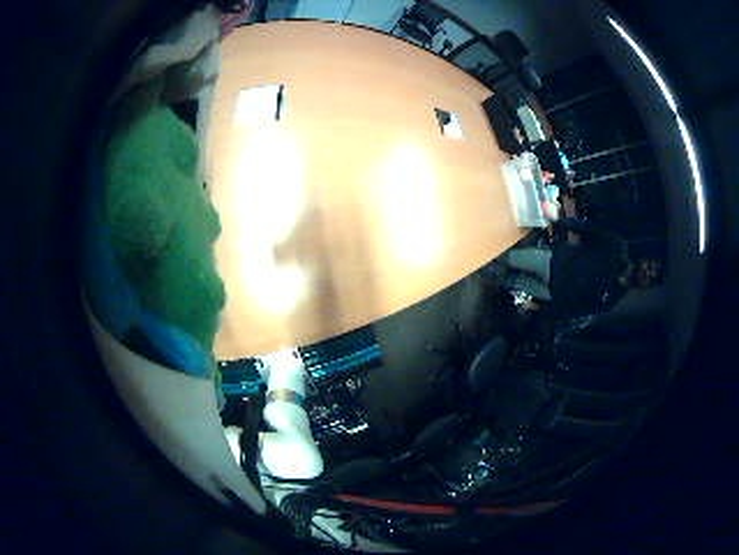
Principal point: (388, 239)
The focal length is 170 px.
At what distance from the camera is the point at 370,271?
0.477 metres

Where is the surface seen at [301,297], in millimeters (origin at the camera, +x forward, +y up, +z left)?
(383, -151, 223)

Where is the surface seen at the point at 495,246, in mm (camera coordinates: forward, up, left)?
(797, -51, -532)

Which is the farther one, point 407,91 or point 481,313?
point 481,313

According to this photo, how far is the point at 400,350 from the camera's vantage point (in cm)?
134.0

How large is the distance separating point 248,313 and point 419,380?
1.776 meters

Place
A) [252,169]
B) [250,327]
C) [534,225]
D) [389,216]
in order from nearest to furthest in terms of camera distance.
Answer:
[250,327], [252,169], [389,216], [534,225]

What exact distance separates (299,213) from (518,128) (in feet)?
5.005

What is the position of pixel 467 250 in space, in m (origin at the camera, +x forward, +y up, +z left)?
(0.682, -0.061, -0.319)

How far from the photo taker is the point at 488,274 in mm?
1683

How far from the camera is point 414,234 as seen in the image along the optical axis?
0.558m

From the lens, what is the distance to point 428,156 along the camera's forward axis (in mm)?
624

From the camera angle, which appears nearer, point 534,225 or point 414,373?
point 534,225

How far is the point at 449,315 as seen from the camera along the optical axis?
63.86 inches

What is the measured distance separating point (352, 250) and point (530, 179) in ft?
3.375

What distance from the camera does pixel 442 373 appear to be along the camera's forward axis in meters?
1.486

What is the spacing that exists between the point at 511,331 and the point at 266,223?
2.847 meters

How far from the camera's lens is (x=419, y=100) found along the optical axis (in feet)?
2.105

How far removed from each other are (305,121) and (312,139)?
0.233ft

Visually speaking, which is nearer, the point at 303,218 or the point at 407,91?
the point at 303,218

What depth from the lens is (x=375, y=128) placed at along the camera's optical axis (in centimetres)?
52.3

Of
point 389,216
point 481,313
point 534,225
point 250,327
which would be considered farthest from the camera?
point 481,313

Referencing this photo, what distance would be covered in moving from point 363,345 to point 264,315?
0.999 ft
